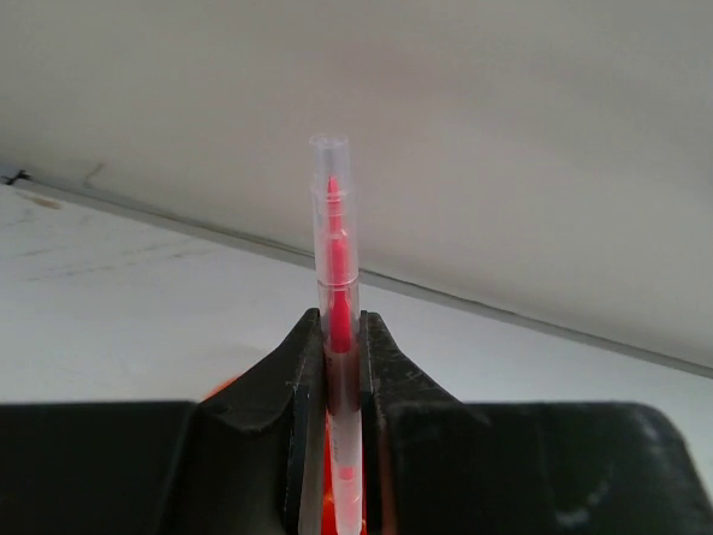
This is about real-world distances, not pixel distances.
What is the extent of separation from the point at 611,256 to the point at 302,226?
339mm

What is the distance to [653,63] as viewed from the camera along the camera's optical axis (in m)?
0.342

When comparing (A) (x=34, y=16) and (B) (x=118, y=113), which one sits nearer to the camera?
(A) (x=34, y=16)

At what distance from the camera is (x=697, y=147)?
0.389 meters

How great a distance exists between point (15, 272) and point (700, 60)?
0.597 meters

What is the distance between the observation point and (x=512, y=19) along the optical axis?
13.13 inches

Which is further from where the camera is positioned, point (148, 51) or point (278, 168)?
point (278, 168)

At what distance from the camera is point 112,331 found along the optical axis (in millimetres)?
428

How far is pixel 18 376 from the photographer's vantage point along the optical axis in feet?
1.260

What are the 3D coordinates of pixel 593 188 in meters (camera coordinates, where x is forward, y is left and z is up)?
(0.435, -0.222, 0.074)

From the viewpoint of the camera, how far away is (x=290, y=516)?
0.219 ft

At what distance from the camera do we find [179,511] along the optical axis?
0.033 metres

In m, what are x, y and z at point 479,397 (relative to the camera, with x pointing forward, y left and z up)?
(0.490, -0.129, -0.136)

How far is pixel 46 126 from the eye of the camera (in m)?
0.471

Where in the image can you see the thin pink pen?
(334,274)

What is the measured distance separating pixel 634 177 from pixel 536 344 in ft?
0.738

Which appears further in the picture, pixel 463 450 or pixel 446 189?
pixel 446 189

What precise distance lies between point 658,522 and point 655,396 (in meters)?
0.646
